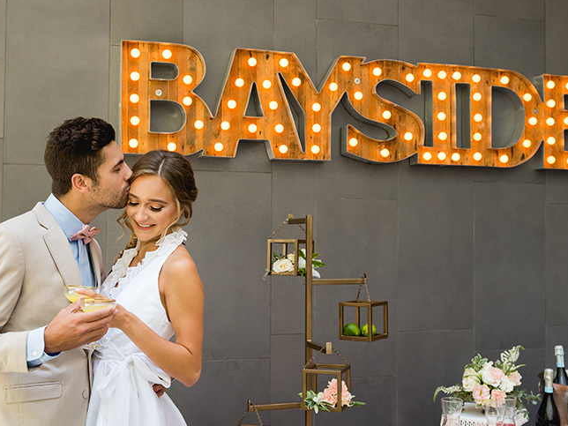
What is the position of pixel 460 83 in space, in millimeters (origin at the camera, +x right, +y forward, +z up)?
(877, 3162, 643)

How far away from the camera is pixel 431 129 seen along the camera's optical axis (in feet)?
10.4

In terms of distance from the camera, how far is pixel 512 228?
323cm

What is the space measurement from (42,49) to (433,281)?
2043mm

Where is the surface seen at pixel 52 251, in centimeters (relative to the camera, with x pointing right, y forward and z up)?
(-59, 169, -10)

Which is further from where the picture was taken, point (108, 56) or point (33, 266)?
point (108, 56)

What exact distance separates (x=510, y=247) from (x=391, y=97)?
0.97 m

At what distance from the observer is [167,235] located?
1.89 metres

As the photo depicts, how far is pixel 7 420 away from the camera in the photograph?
163 cm

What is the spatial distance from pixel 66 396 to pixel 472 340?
2.11 metres

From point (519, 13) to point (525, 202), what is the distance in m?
0.98

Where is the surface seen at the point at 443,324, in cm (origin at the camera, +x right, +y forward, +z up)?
(78, 312, -55)

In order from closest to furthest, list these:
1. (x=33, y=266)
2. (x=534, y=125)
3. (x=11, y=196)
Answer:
(x=33, y=266), (x=11, y=196), (x=534, y=125)

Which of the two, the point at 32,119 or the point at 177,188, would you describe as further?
the point at 32,119

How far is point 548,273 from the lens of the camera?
325 cm

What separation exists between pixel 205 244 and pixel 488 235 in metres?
1.41

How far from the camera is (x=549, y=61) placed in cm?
333

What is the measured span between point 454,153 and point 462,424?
4.86ft

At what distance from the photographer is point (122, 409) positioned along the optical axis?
5.55 ft

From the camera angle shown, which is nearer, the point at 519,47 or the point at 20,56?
the point at 20,56

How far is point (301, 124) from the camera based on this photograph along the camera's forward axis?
3008 millimetres

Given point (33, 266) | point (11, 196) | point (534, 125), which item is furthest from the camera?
point (534, 125)

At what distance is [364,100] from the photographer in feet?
9.96
